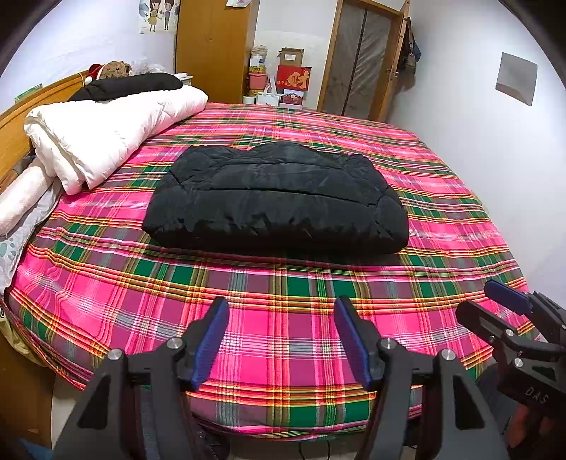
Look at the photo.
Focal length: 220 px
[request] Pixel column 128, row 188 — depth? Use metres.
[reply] 0.474
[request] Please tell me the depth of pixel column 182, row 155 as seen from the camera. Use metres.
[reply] 0.418
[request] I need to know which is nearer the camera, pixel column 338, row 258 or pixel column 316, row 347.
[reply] pixel column 316, row 347
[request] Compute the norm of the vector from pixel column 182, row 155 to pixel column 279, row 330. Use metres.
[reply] 0.403
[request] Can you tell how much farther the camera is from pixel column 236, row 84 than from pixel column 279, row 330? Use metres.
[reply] 1.556
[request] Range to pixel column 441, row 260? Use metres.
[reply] 0.417
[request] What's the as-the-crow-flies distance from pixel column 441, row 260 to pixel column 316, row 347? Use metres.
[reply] 0.382
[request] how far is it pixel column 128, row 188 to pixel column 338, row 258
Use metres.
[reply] 0.555
